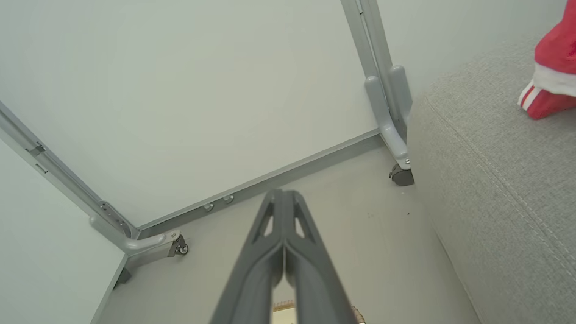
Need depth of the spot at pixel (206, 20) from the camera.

around 0.73 metres

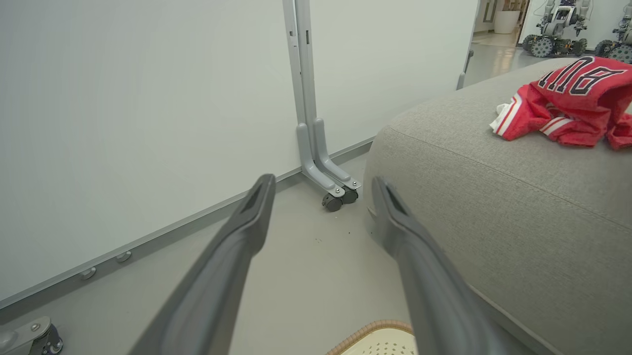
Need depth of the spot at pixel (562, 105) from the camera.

around 0.34 metres

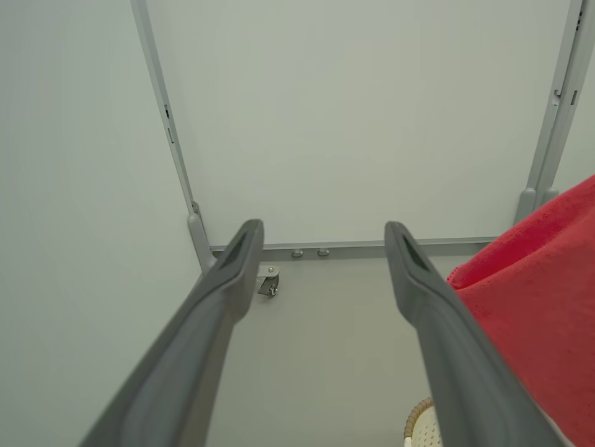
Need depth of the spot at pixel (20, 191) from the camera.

around 0.36 metres

